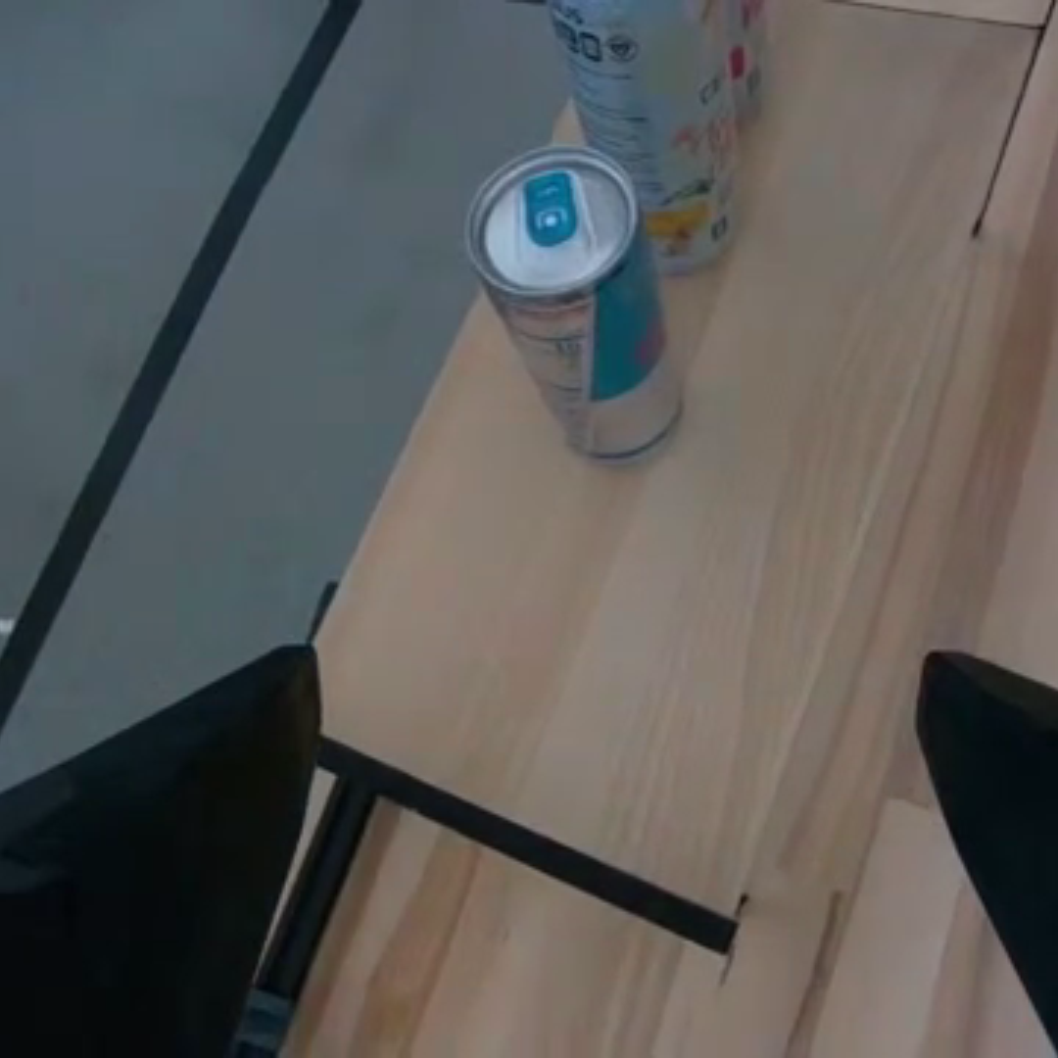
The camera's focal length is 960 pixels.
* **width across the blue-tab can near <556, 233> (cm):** 4.9
